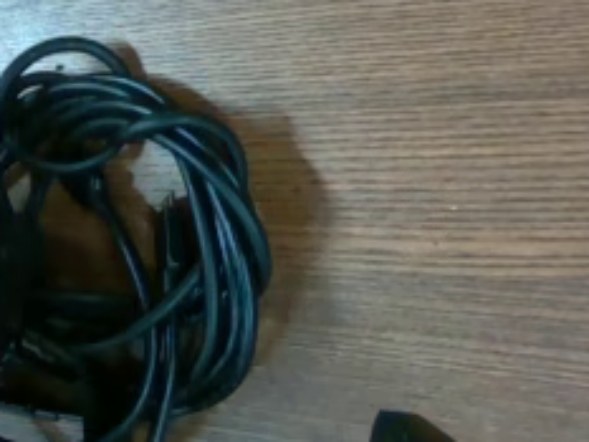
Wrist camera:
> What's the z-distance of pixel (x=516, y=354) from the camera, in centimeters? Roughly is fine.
~26 cm
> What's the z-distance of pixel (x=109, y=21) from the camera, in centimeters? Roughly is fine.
~29 cm
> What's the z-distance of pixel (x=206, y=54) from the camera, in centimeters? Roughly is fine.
~28 cm
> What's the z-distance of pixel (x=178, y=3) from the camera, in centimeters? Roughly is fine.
~28 cm
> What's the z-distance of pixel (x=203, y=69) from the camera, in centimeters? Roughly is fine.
~28 cm
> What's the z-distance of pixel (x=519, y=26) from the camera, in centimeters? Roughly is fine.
~25 cm
